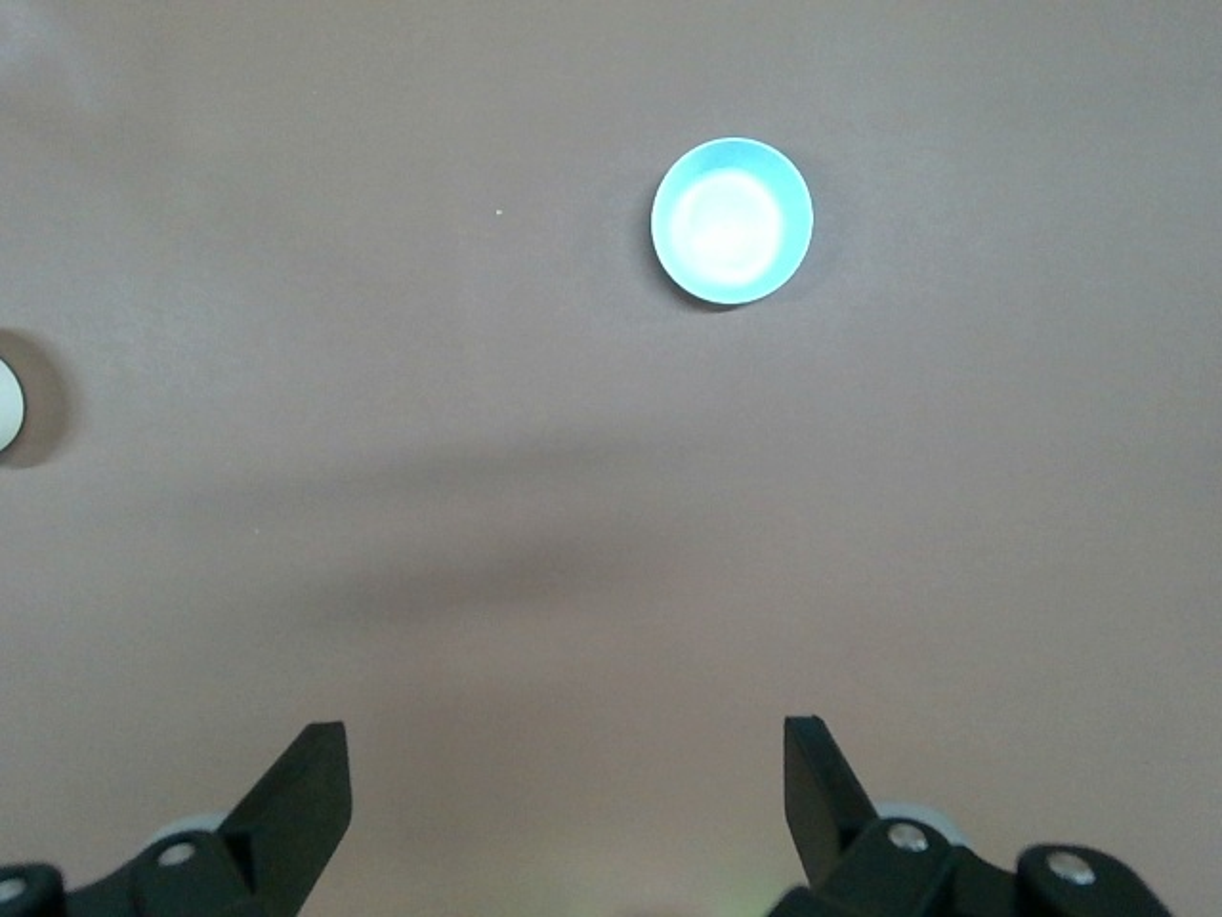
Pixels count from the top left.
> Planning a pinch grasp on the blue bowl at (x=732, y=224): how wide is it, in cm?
12.3
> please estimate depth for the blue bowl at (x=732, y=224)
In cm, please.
58.6
